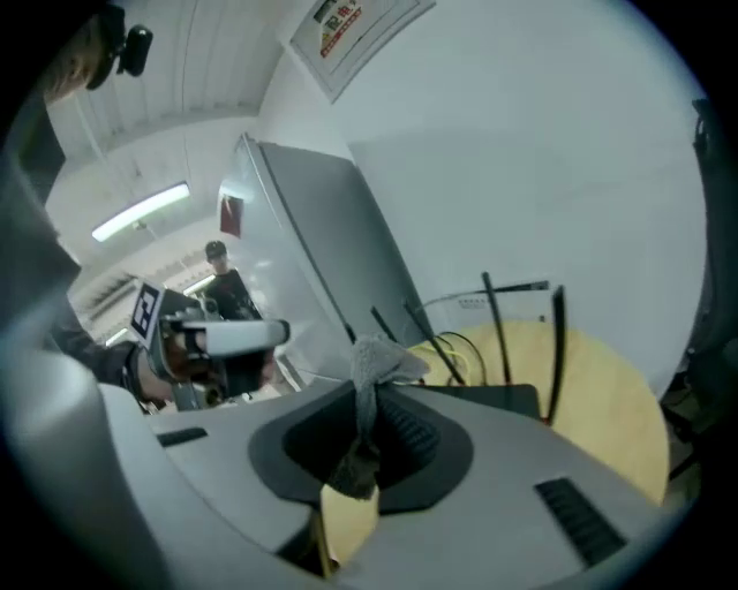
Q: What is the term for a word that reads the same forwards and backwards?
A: A palindrome
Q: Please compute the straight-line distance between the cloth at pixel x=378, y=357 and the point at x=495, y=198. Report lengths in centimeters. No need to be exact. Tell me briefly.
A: Close to 46 cm.
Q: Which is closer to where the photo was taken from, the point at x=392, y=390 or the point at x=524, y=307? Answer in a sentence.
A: It's the point at x=392, y=390.
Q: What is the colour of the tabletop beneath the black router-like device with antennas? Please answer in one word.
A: Yellow
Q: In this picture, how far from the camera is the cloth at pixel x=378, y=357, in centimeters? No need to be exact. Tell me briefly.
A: Maybe 10 cm.
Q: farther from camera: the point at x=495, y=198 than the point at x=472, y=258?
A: no
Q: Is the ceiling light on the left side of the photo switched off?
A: No, it is lit.
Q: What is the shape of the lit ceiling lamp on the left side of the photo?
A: Long and narrow
